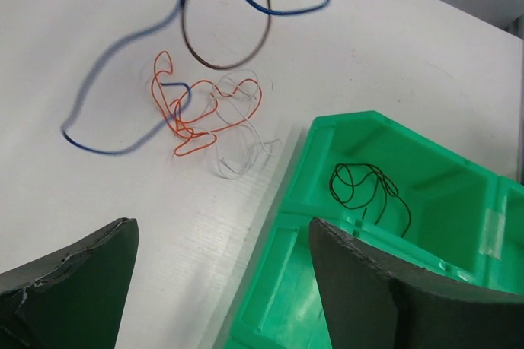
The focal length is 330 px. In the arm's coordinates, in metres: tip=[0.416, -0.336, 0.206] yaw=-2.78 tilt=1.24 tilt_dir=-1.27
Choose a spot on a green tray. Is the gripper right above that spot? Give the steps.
Green tray: pixel (471, 207)
Where the gripper would land: (189, 268)
Error right in the image ≈ 0.267 m
Error up in the image ≈ 0.058 m
Image right, in the arm's axes = (cos(yaw), sin(yaw)) = (cos(-2.78), sin(-2.78)) = (-0.935, -0.354)
Image up, in the arm's axes = (-sin(yaw), cos(yaw)) = (0.354, -0.935)
Move = error right · image right + error up · image up = 0.267 · (-0.935, -0.354) + 0.058 · (0.354, -0.935) = (-0.229, -0.149) m
New position = tip + move = (0.416, -0.336) + (-0.229, -0.149) = (0.187, -0.485) m
Distance to move = √((-0.229)² + (-0.149)²) = 0.273 m
Lined up (within 0.02 m)? 0.273 ≥ 0.02, so no
